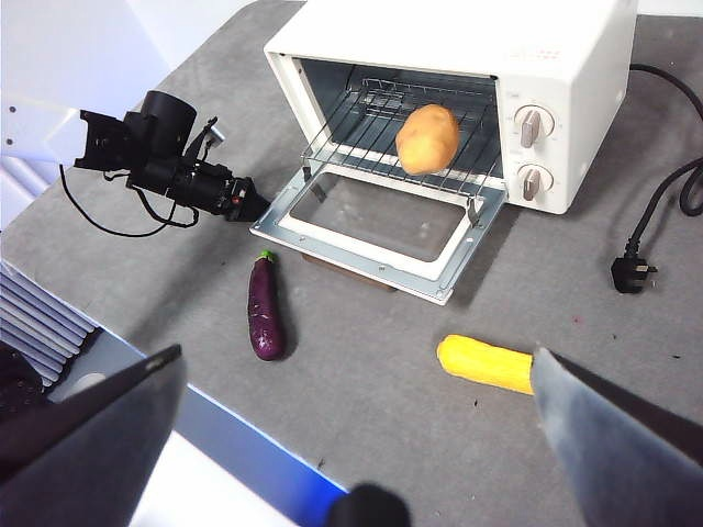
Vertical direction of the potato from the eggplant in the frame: up
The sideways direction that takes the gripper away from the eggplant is right.
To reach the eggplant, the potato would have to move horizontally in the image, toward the left.
